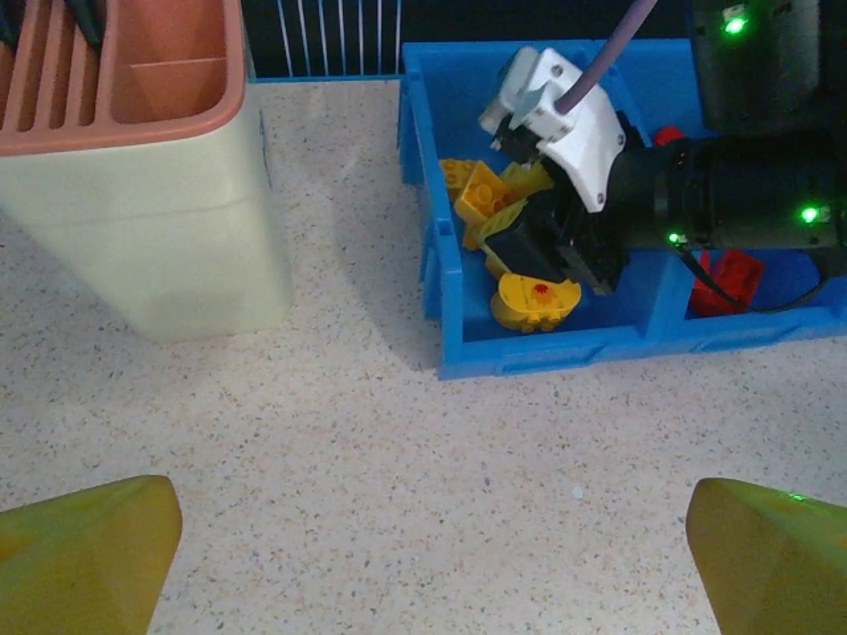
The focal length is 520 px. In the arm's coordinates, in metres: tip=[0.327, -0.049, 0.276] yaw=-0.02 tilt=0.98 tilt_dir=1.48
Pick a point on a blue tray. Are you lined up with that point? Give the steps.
Blue tray: pixel (645, 320)
Going straight down, the gripper lands at: (386, 569)
Gap right in the image ≈ 0.164 m
Gap up in the image ≈ 0.149 m
Image right, in the arm's axes = (cos(yaw), sin(yaw)) = (cos(-0.02), sin(-0.02)) = (1.000, -0.020)
Image up, in the arm's axes = (-sin(yaw), cos(yaw)) = (0.020, 1.000)
Move = gap right × image right + gap up × image up = 0.164 × (1.000, -0.020) + 0.149 × (0.020, 1.000) = (0.167, 0.146) m
New position = tip + move = (0.327, -0.049) + (0.167, 0.146) = (0.494, 0.097) m
Distance to move = √(0.167² + 0.146²) = 0.222 m
Lined up (within 0.02 m)? 0.222 ≥ 0.02, so no
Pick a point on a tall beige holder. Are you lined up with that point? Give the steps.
Tall beige holder: pixel (134, 175)
Going straight down, the gripper lands at: (386, 569)
Gap right in the image ≈ -0.124 m
Gap up in the image ≈ 0.147 m
Image right, in the arm's axes = (cos(yaw), sin(yaw)) = (cos(-0.02), sin(-0.02)) = (1.000, -0.020)
Image up, in the arm's axes = (-sin(yaw), cos(yaw)) = (0.020, 1.000)
Move = gap right × image right + gap up × image up = -0.124 × (1.000, -0.020) + 0.147 × (0.020, 1.000) = (-0.121, 0.149) m
New position = tip + move = (0.327, -0.049) + (-0.121, 0.149) = (0.206, 0.100) m
Distance to move = √((-0.121)² + 0.149²) = 0.192 m
Lined up (within 0.02 m)? 0.192 ≥ 0.02, so no
